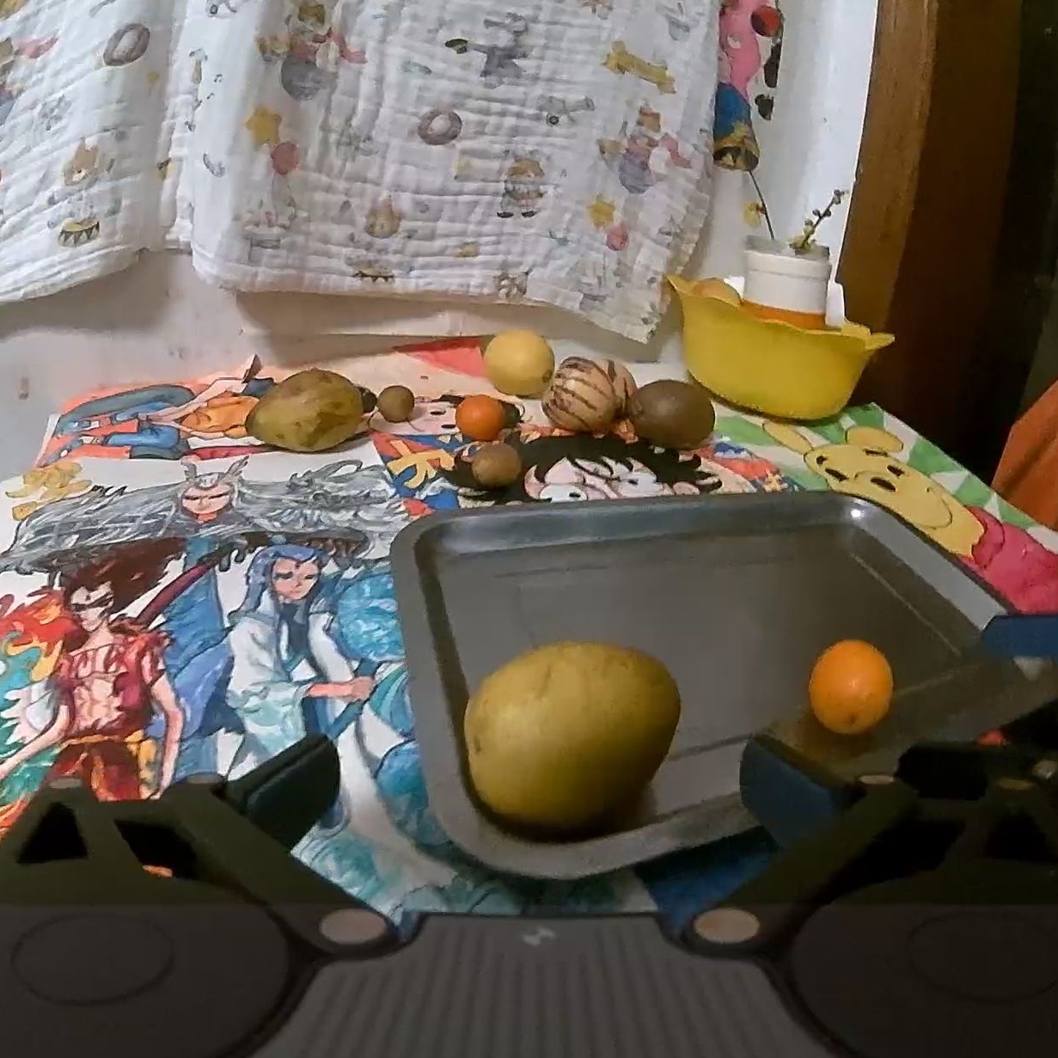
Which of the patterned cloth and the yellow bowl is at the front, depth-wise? The patterned cloth.
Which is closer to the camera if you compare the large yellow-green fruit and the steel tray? The large yellow-green fruit.
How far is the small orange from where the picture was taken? 20.8cm.
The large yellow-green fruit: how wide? 6.0cm.
